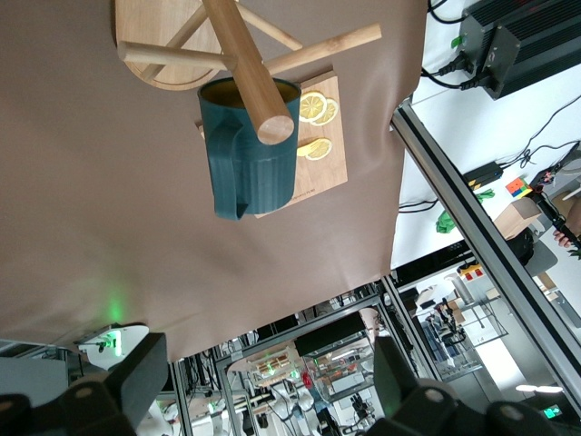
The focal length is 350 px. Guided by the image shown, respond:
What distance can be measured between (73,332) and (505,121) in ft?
4.533

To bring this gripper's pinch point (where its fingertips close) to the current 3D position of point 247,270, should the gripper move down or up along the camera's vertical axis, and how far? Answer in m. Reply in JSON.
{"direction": "down", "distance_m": 0.093}

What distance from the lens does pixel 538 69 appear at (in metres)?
0.573

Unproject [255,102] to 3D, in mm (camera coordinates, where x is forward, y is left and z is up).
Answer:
(219, 24, 75)

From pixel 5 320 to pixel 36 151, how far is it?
60.5cm

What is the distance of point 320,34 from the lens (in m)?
0.508

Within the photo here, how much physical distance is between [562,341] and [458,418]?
519mm

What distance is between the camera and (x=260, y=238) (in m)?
0.975

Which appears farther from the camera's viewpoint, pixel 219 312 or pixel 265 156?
pixel 219 312

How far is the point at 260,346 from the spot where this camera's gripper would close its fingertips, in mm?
2317

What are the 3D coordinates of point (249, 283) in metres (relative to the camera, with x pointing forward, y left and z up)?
(1.239, 0.155, -0.218)

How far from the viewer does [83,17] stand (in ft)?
1.265

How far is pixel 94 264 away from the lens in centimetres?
79.8

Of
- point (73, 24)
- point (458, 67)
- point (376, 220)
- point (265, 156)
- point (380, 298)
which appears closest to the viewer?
point (265, 156)

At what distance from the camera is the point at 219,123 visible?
253 mm

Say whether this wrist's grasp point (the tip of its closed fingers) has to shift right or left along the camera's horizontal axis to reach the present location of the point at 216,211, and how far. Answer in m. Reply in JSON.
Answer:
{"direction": "left", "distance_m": 0.049}

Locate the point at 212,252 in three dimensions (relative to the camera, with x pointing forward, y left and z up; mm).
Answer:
(946, 216, -81)

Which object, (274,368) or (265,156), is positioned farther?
(274,368)

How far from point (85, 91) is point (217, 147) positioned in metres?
0.329

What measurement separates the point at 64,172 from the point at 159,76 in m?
0.233

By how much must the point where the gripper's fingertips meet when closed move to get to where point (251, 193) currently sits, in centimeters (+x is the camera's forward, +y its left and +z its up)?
(12.4, 2.3, 8.6)

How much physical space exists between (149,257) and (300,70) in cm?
57.5

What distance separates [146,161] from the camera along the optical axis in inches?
23.40

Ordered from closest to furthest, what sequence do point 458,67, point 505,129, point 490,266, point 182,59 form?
point 182,59 < point 490,266 < point 458,67 < point 505,129

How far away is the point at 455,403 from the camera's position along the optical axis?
10.2 centimetres

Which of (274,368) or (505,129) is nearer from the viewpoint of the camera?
(505,129)

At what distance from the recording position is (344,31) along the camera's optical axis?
0.517 metres
